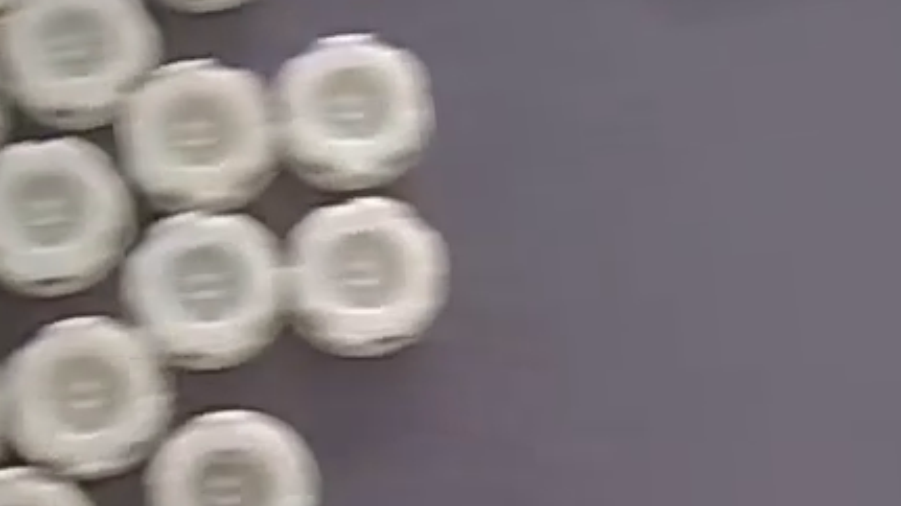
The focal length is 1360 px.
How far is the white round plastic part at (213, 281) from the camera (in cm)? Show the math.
Edges: (122, 291), (283, 291)
Real size ≈ 7.0 cm
Size in the image = 283 - 122 = 161 px
Distance = focal length * real size / size in the image = 1360 * 7.0 / 161 = 59.1 cm
